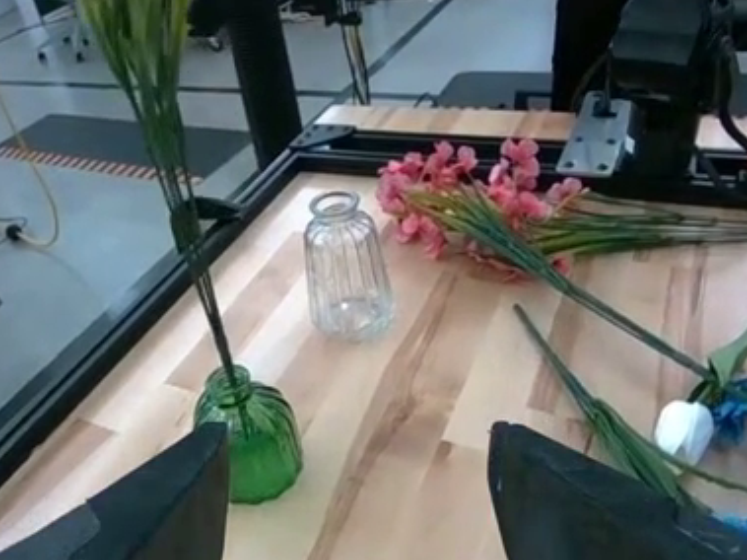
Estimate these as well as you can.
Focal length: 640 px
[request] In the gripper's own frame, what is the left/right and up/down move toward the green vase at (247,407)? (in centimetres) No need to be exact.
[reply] Move 4 centimetres to the left and 11 centimetres down.
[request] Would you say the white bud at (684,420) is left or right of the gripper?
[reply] Right!
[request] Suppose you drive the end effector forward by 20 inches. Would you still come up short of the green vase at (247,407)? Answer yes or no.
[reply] No
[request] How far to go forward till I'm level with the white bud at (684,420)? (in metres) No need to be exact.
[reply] The white bud at (684,420): 0.23 metres.
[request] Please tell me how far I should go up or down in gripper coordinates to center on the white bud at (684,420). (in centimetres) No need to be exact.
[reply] The up/down offset of the white bud at (684,420) from the tool axis, in the gripper's frame, is 11 centimetres down.
